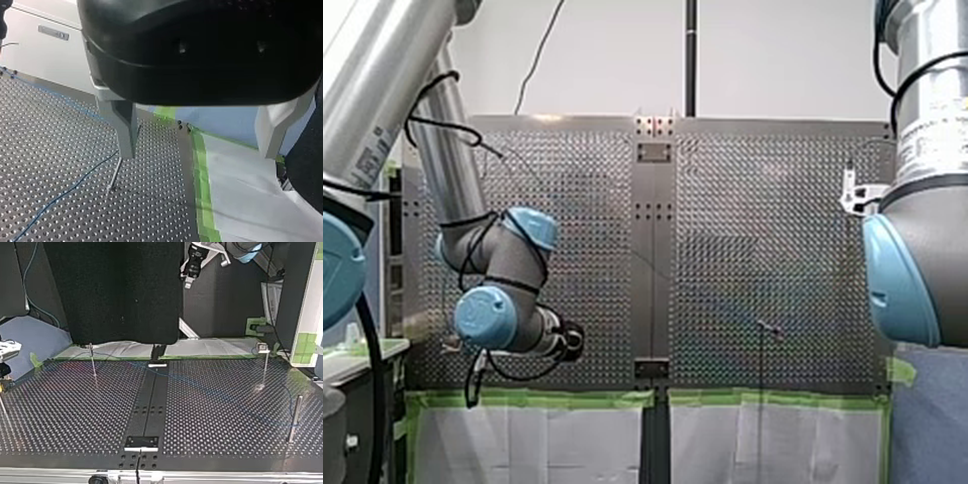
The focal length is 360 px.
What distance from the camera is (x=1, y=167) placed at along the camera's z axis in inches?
27.81

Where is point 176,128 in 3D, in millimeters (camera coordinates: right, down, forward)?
(47, 22, 1101)

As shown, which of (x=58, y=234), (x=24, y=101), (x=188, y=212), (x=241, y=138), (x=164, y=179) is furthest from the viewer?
(x=241, y=138)

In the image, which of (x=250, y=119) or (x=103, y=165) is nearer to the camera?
(x=103, y=165)

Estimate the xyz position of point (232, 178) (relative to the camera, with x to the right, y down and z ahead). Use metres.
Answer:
(0.195, 0.156, 0.979)

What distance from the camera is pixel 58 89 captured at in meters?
1.05

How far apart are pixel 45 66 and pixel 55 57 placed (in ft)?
0.18

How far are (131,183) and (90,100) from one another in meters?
0.35

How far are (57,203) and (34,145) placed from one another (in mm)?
180

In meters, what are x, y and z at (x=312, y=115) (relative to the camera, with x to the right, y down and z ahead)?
(0.479, -0.015, 1.140)

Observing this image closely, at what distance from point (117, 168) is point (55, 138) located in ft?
0.64

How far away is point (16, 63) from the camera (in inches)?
59.29

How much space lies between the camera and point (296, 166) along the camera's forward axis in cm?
111.1

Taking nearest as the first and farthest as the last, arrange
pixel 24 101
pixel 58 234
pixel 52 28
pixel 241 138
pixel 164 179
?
pixel 58 234, pixel 164 179, pixel 24 101, pixel 241 138, pixel 52 28

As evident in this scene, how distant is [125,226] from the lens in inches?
26.93

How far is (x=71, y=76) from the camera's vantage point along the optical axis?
154.0cm

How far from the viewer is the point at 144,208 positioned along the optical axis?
74.4 centimetres

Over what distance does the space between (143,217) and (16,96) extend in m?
0.47

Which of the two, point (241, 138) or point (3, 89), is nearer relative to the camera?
point (3, 89)

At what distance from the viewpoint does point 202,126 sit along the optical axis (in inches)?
51.35

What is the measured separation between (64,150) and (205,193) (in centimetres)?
34.4

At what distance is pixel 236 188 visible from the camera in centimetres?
94.2
